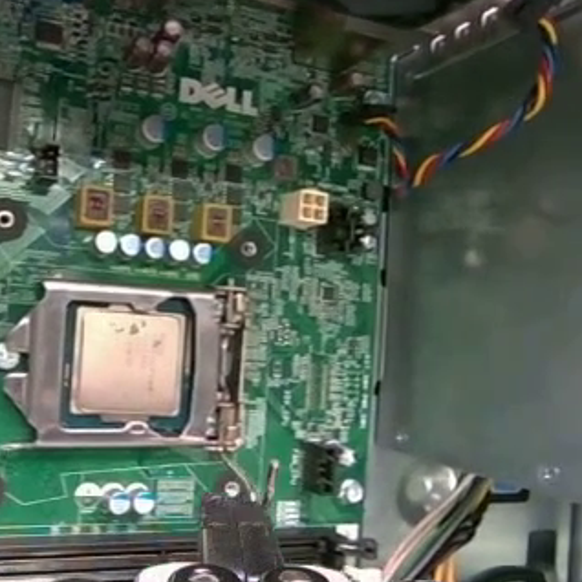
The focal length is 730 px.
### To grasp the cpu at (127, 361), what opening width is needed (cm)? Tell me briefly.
The physical width of the cpu at (127, 361) comes out to 3.3 cm.

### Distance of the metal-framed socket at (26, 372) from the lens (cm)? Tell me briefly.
The camera sees the metal-framed socket at (26, 372) at a depth of 20.3 cm.

